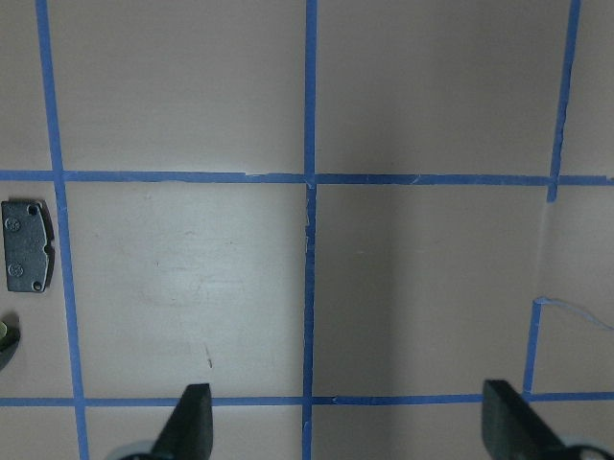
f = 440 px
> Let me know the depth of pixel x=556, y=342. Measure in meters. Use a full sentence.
Relative to the camera, pixel x=556, y=342 sits at a depth of 0.480 meters.
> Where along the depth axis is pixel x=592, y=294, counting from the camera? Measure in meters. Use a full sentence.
The distance between the camera and pixel x=592, y=294 comes out to 0.471 meters.
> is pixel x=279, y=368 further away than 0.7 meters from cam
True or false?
false
